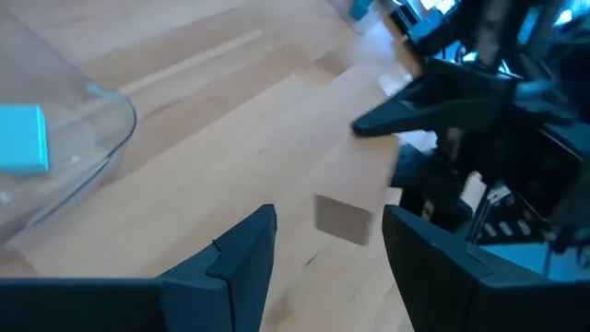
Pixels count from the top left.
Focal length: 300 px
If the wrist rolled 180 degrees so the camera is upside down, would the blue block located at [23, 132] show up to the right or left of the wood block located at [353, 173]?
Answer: right
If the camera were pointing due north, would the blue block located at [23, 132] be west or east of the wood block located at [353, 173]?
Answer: west
